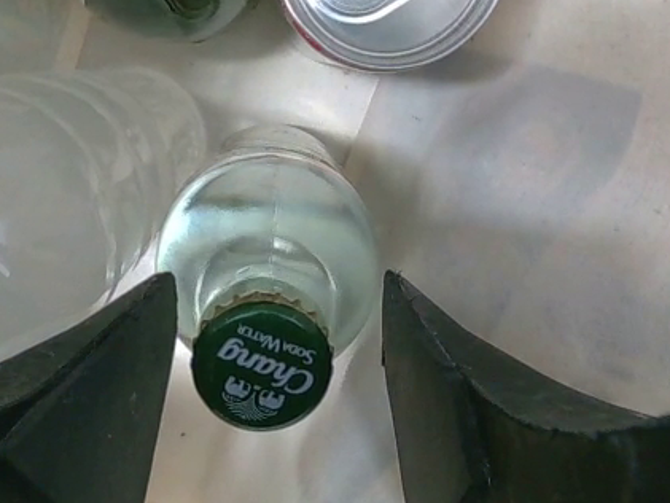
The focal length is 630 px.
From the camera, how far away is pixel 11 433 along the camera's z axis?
0.07m

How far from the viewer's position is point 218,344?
0.12 metres

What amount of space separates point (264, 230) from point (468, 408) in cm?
8.3

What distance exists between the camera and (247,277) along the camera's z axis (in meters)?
0.13

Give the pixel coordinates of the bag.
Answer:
(603, 153)

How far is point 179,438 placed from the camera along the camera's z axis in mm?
313

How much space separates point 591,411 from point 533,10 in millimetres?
108

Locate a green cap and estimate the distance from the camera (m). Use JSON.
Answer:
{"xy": [261, 362], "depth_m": 0.119}

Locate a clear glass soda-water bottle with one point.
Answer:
(272, 231)

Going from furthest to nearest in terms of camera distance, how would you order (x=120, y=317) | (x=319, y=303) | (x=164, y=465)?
(x=164, y=465) → (x=319, y=303) → (x=120, y=317)

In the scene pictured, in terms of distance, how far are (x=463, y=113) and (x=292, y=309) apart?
90 mm

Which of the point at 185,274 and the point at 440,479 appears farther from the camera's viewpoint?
the point at 185,274

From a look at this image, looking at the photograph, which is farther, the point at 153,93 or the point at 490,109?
the point at 153,93

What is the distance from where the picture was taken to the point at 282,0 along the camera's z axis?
0.436ft

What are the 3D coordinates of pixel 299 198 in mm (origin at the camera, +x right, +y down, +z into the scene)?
(-9, -14, 161)

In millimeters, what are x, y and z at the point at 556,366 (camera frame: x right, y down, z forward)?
(36, 19, 107)

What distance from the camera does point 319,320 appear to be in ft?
0.41

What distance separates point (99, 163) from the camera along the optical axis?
138 millimetres

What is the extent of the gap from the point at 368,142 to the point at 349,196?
0.313ft

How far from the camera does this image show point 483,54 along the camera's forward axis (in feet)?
0.58
